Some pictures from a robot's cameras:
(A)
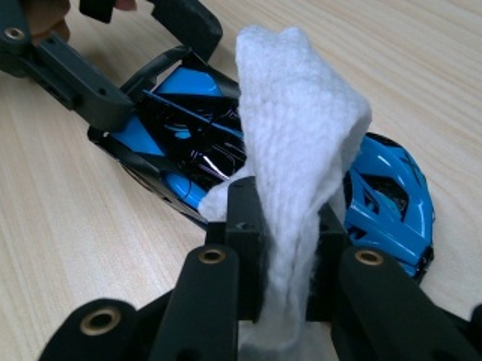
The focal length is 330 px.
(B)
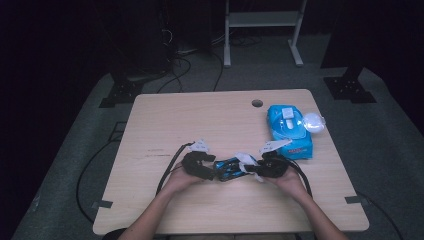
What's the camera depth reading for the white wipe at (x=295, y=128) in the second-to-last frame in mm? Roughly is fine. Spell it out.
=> eighty-seven millimetres
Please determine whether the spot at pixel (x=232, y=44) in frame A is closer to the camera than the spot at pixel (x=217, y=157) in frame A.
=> no
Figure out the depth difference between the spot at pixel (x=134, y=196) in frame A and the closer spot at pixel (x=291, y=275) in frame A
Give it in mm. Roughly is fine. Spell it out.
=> eighty-five millimetres
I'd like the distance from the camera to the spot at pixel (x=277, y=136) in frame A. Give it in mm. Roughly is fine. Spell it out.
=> eighty-nine millimetres
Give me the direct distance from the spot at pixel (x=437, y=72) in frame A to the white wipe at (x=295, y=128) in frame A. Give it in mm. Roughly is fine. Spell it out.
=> one hundred twenty-one millimetres
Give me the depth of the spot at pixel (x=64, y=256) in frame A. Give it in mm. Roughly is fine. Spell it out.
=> one hundred fifty-one millimetres
